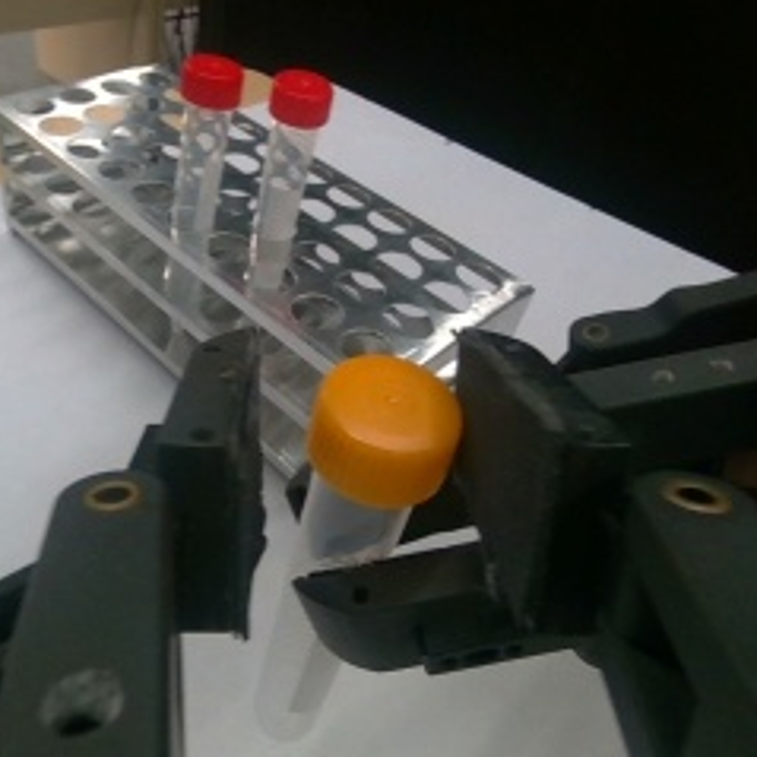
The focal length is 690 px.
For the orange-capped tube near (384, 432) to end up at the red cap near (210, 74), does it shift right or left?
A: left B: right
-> A: left
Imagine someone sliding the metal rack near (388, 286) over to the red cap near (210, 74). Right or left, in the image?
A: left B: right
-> A: left
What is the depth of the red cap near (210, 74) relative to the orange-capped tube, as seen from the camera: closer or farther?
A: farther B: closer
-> A: farther
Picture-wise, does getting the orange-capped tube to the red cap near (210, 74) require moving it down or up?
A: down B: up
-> B: up
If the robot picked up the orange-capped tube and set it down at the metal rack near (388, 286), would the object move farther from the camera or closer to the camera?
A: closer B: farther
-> B: farther
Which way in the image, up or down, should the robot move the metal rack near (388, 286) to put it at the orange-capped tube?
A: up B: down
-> B: down
